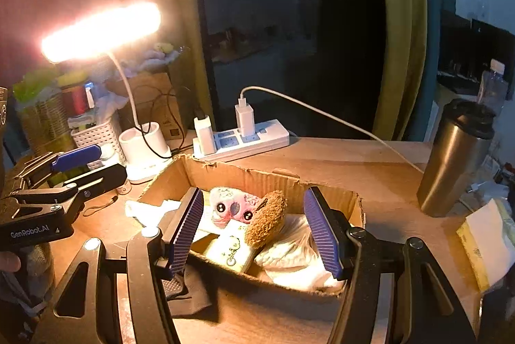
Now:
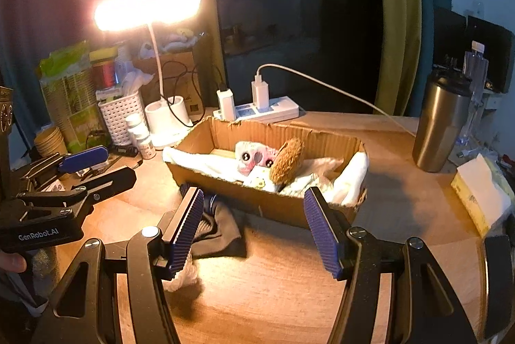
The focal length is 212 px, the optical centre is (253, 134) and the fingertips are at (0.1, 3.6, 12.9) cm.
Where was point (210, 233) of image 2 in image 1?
[180, 294]
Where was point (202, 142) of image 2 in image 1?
[175, 184]
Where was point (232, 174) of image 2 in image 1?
[205, 225]
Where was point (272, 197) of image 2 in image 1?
[241, 276]
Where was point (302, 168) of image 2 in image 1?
[284, 228]
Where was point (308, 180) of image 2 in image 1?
[289, 247]
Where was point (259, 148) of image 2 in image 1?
[236, 198]
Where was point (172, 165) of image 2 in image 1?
[137, 220]
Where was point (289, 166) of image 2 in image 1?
[267, 233]
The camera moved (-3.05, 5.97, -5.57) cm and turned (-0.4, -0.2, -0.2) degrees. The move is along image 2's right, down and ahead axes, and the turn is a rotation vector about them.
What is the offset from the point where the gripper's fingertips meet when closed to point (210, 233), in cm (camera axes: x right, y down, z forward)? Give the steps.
In image 1: (180, 294)
Lens distortion: too large to triangulate
Depth ≈ 24.1 cm
Right of the camera ≈ -5.3 cm
Down from the camera ≈ 12.3 cm
From the fingertips = (right, down, depth) - fingertips = (-5.3, 12.3, 24.1) - (0.1, 3.6, 12.9) = (-5.4, 8.7, 11.2) cm
Between the fingers? no
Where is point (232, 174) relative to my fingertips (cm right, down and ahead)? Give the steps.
In image 1: (205, 225)
Lens distortion: too large to triangulate
Depth ≈ 31.1 cm
Right of the camera = (x - centre x) · depth / focal length = (232 - 253) · 31.1 / 212 = -3.1 cm
Down from the camera = (y - centre y) · depth / focal length = (174 - 134) · 31.1 / 212 = 5.9 cm
From the fingertips = (right, down, depth) - fingertips = (-3.1, 5.9, 31.1) - (0.1, 3.6, 12.9) = (-3.2, 2.3, 18.2) cm
Between the fingers? no
